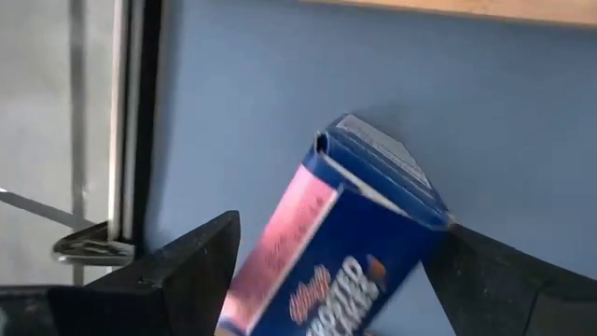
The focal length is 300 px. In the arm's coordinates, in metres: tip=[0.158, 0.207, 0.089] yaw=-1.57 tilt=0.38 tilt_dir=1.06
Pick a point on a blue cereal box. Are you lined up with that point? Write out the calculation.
Blue cereal box: at (337, 244)
Spot straight below the gripper: (329, 223)
Error right in the image ≈ 0.010 m
Error up in the image ≈ 0.006 m, after correcting for the viewing angle (in raw pixels, the point is below the landing spot)
Image right, in the arm's axes = (cos(yaw), sin(yaw)) = (cos(-1.57), sin(-1.57)) = (0.001, -1.000)
Image up, in the arm's axes = (-sin(yaw), cos(yaw)) = (1.000, 0.001)
Move = error right × image right + error up × image up = 0.010 × (0.001, -1.000) + 0.006 × (1.000, 0.001) = (0.006, -0.010) m
Goal = tip + move = (0.158, 0.207) + (0.006, -0.010) = (0.164, 0.197) m
Length of the move = √(0.006² + (-0.010)²) = 0.012 m
Lined up (within 0.02 m)? 0.012 < 0.02, so yes
